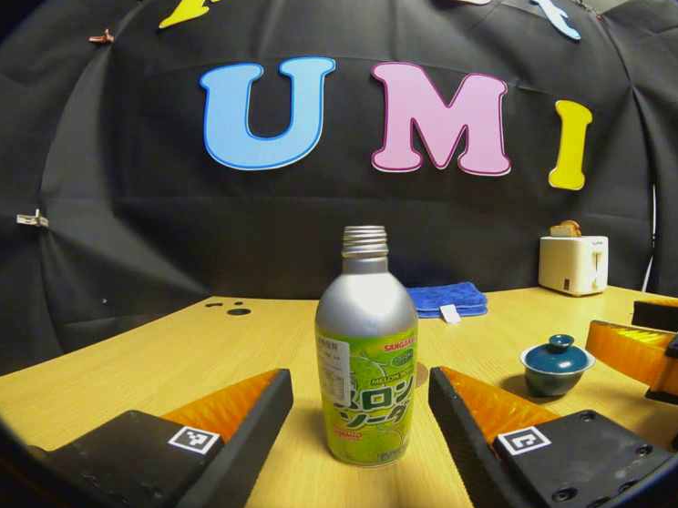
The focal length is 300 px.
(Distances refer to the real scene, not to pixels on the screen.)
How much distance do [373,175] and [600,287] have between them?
69.1cm

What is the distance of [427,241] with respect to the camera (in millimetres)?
675

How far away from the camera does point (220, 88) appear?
542 mm

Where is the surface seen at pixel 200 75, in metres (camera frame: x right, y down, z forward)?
(-0.357, -0.489, 0.530)

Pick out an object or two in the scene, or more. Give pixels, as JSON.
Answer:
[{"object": "water bottle", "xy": [366, 352]}]

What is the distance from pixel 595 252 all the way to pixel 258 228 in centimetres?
84.3

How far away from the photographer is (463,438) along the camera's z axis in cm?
7.9

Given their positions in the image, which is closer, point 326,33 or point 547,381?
point 547,381

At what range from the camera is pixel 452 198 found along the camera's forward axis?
2.102 feet

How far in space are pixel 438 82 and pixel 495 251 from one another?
515mm

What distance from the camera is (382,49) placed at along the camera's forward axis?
1.741ft

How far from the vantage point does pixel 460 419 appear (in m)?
0.088

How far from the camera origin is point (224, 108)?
0.557 m

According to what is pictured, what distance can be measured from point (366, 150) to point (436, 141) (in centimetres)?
16.5

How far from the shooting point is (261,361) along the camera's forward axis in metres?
0.384

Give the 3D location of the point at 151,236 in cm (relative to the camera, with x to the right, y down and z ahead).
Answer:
(-47.9, -4.3, 63.3)

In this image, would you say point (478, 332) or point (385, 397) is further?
point (478, 332)

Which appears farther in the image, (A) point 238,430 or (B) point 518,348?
(B) point 518,348
